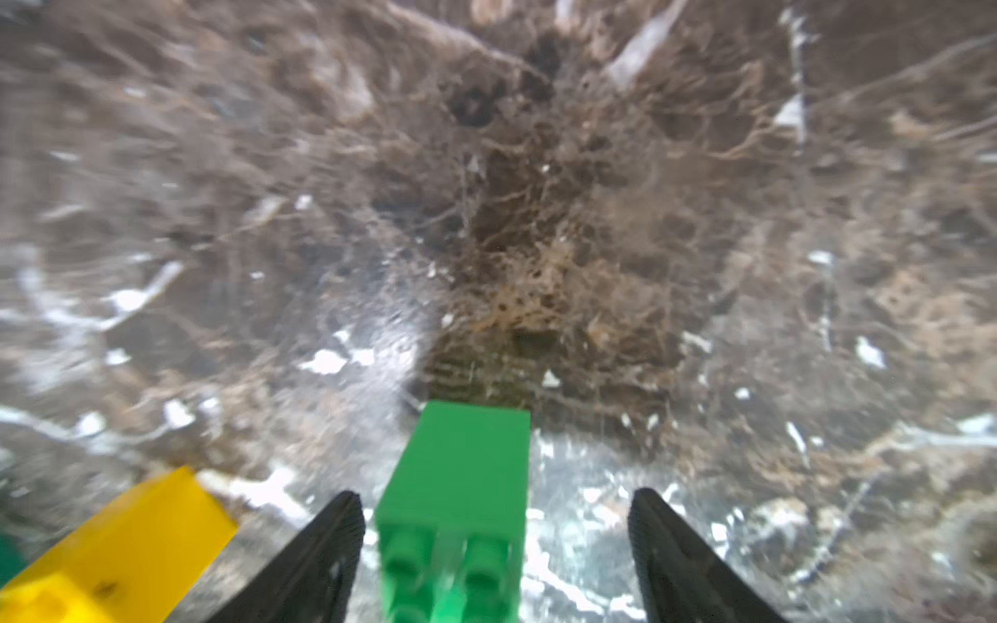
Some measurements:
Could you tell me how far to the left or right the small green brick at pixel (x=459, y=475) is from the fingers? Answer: left: 0.010 m
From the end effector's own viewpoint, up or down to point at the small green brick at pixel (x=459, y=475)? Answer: up
